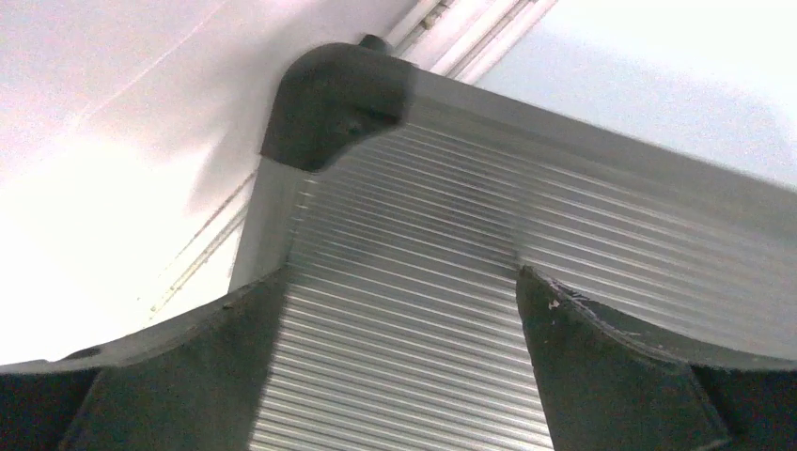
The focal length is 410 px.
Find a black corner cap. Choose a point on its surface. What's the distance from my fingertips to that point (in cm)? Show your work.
Where the fingertips would meet: pixel (397, 278), depth ≈ 14.9 cm
Black corner cap: pixel (341, 101), depth ≈ 14.3 cm
Ahead = object depth - fingertip depth = 14.3 - 14.9 = -0.6 cm
Right of the fingertips ≈ -2.0 cm
Down from the fingertips ≈ -6.3 cm
Total distance = √(ahead² + right² + down²) = √((-0.6)² + (-2.0)² + (-6.3)²) = 6.6 cm
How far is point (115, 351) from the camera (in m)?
0.074
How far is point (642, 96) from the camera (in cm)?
24.0
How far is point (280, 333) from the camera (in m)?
0.151
